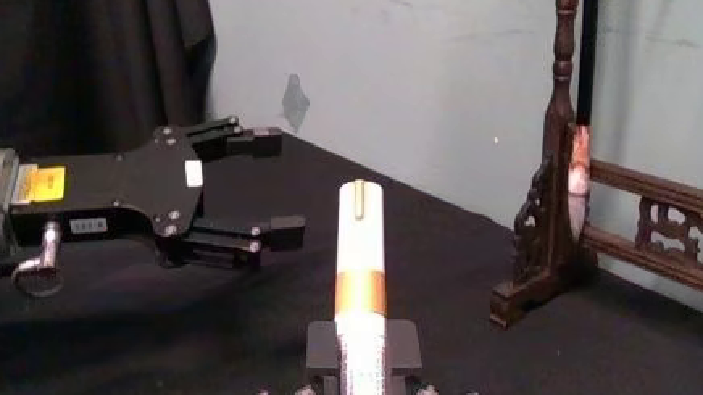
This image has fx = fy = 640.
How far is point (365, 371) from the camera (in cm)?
15.0
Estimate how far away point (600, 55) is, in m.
0.43
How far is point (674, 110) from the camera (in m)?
0.40
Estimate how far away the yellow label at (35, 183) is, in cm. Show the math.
Physical size ≈ 2.3 cm
Edges: (18, 183), (65, 183)
Size in the image = 65 − 18 = 47 px
Depth = focal length × physical size ÷ size in the image = 640 × 2.3 ÷ 47 = 31.3 cm
